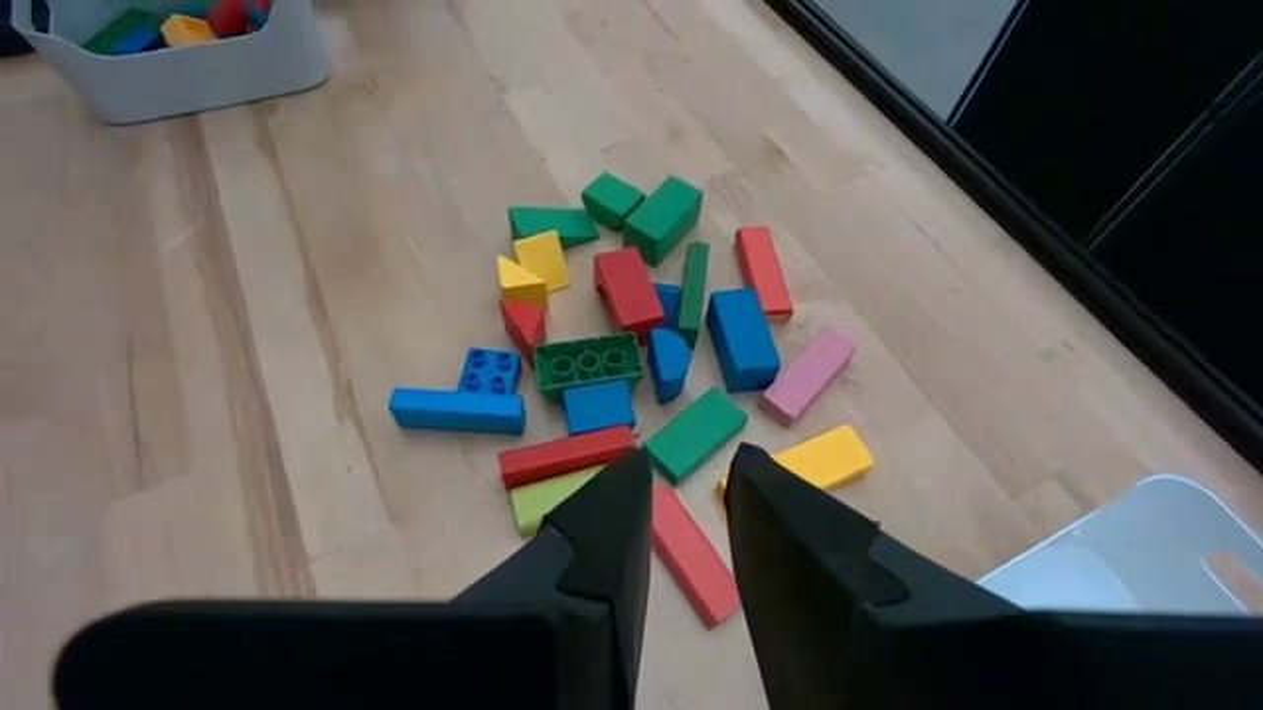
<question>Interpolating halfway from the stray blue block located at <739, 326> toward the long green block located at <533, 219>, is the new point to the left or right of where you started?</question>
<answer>left</answer>
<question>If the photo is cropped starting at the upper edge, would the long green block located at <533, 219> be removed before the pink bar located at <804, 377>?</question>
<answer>yes</answer>
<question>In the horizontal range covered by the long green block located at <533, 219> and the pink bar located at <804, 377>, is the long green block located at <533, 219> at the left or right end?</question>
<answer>left</answer>
